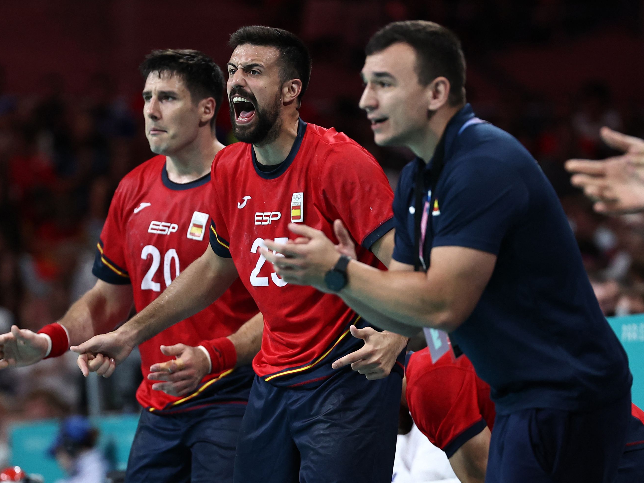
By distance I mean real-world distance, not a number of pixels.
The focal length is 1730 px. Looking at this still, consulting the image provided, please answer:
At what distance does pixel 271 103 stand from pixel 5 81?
1991cm

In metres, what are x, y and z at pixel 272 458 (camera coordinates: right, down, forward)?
(-0.22, 0.98, 7.78)

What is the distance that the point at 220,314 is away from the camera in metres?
9.30

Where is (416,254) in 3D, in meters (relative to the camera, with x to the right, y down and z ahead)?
(0.33, 0.05, 6.12)

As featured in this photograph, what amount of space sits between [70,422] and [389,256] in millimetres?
7304

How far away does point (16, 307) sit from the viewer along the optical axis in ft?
64.9

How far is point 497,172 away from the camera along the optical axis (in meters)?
5.53

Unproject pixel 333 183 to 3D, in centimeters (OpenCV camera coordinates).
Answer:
(5, -25, 764)

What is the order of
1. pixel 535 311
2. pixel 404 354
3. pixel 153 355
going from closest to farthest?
pixel 535 311 < pixel 404 354 < pixel 153 355

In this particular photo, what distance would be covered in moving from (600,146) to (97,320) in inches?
648

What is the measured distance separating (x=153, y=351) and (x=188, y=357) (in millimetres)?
1220

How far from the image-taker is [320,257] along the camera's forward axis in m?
5.48

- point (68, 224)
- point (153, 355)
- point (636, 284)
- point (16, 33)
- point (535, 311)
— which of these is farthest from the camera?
point (16, 33)

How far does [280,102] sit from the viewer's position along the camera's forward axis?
8.15 m

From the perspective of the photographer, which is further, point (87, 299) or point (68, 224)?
point (68, 224)

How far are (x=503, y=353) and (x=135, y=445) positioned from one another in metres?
3.93

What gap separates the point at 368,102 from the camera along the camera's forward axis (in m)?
5.95

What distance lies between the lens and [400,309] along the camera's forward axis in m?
5.41

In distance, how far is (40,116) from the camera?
23771mm

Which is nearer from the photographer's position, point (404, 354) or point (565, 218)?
point (565, 218)

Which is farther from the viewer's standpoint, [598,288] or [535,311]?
[598,288]

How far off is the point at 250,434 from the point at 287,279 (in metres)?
2.47

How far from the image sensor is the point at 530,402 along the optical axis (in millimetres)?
5838
